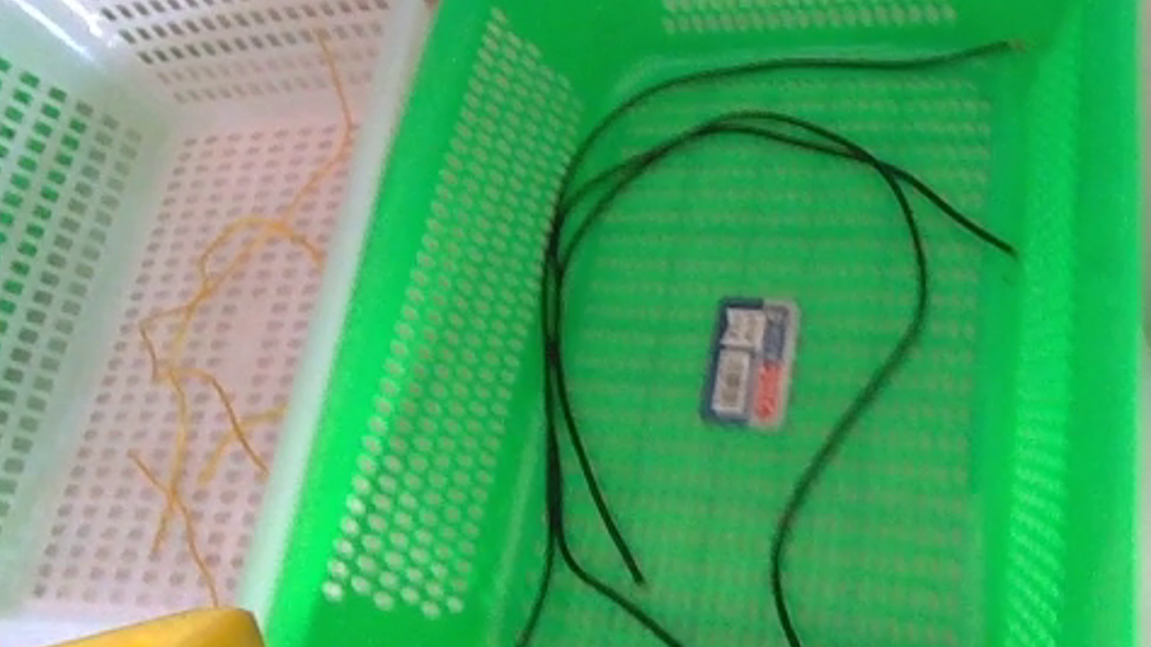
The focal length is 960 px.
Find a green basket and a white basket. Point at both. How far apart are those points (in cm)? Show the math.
Green basket: pixel (958, 573), depth ~ 34.3 cm
White basket: pixel (141, 95), depth ~ 52.2 cm
Offset across the image ~ 45.8 cm
Depth offset = 52.2 - 34.3 = 17.9 cm
Straight-line distance = sqrt(offset across the image**2 + depth offset**2) = sqrt(45.8**2 + 17.9**2) = 49.2 cm
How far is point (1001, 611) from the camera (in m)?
0.323
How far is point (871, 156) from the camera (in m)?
0.407
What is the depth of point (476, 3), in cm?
39.3
